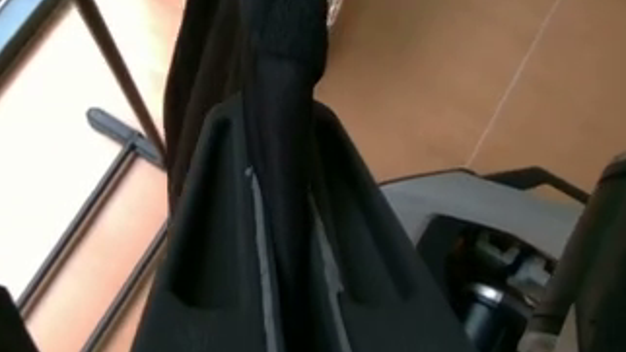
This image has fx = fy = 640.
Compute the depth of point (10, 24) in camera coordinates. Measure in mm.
1318 millimetres.
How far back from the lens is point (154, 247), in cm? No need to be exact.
125 centimetres.
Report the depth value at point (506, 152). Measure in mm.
1355 millimetres.
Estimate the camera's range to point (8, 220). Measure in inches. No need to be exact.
49 inches.
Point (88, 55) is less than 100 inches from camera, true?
Yep.
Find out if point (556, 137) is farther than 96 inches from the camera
Nope.
